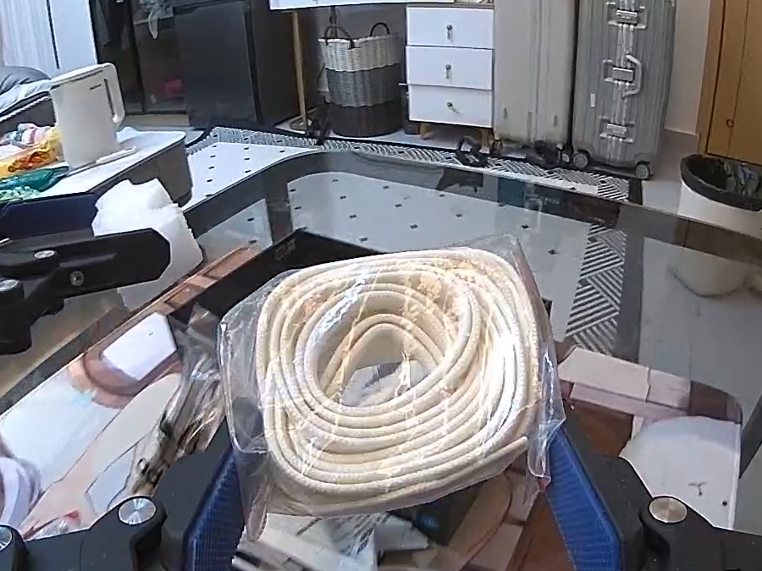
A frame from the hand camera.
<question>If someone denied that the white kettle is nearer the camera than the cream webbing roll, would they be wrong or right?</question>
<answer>right</answer>
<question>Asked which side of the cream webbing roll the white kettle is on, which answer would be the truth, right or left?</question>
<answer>left</answer>
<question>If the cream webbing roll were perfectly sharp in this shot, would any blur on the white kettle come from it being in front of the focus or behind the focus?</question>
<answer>behind the focus</answer>
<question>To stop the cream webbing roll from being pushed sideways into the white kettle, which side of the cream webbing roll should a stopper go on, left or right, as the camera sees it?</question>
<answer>left</answer>
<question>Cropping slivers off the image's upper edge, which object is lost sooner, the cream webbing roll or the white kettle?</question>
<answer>the white kettle</answer>
